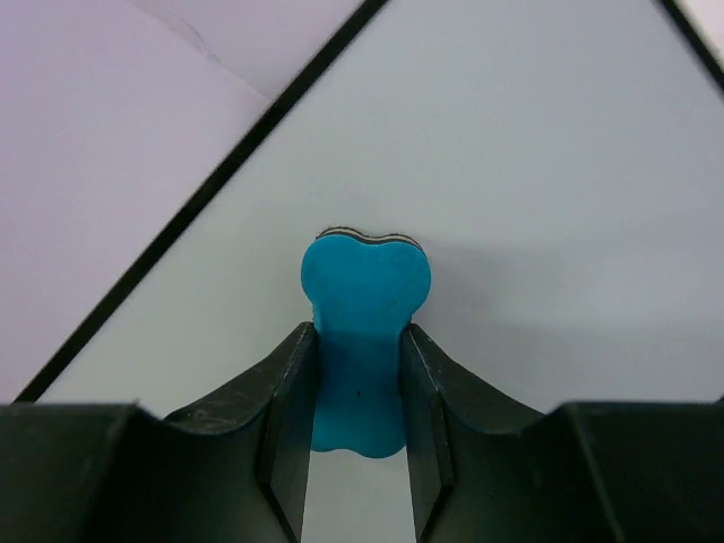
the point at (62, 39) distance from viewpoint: 59.2 cm
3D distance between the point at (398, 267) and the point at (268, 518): 7.9 cm
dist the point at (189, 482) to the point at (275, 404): 3.3 cm
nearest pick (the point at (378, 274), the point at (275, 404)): The point at (275, 404)
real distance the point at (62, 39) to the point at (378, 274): 68.6 cm
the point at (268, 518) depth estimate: 7.4 cm
